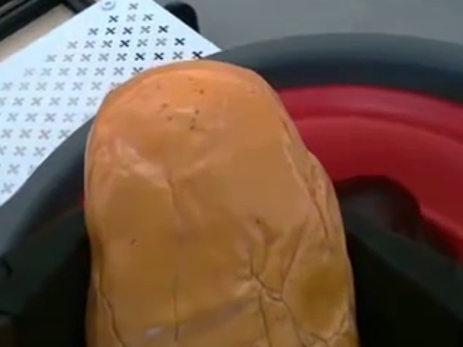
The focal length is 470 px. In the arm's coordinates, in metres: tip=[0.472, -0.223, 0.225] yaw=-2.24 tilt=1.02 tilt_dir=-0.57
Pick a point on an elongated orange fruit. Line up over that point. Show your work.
Elongated orange fruit: pixel (207, 237)
Spot straight below the gripper: (211, 219)
Gap right in the picture: about 0.001 m
Gap up in the picture: about -0.018 m
Picture right, in the arm's axes = (cos(yaw), sin(yaw)) = (cos(-2.24), sin(-2.24)) = (-0.620, -0.784)
Picture up, in the arm's axes = (-sin(yaw), cos(yaw)) = (0.784, -0.620)
Move = gap right * picture right + gap up * picture up = 0.001 * (-0.620, -0.784) + (-0.018) * (0.784, -0.620) = (-0.015, 0.010) m
Target = tip + move = (0.472, -0.223) + (-0.015, 0.010) = (0.457, -0.213) m
Length of the move = sqrt((-0.015)^2 + 0.010^2) = 0.018 m
Already lined up (within 0.02 m)? 0.018 < 0.02, so yes
